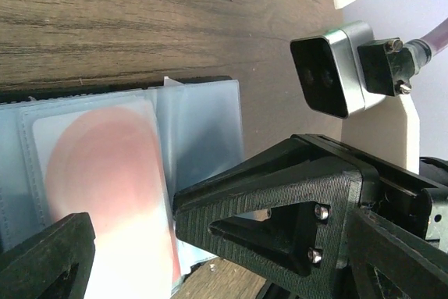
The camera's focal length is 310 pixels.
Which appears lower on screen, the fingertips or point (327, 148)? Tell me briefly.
The fingertips are lower in the shot.

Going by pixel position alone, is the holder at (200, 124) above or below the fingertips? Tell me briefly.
In the frame, the holder at (200, 124) is above the fingertips.

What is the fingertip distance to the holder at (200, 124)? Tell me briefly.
About 75 mm.

